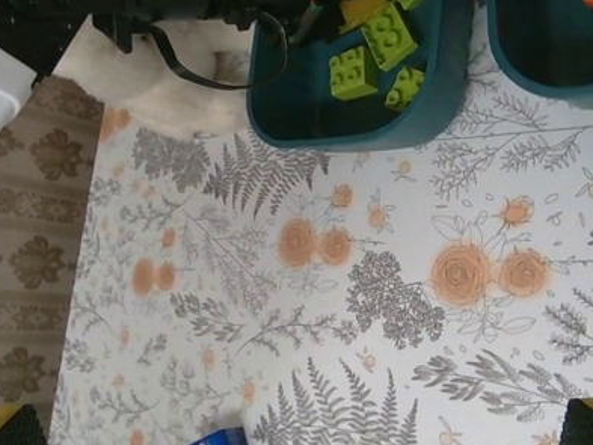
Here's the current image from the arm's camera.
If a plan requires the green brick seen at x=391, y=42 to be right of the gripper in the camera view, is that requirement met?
Yes
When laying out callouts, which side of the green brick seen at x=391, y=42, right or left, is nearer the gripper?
Left
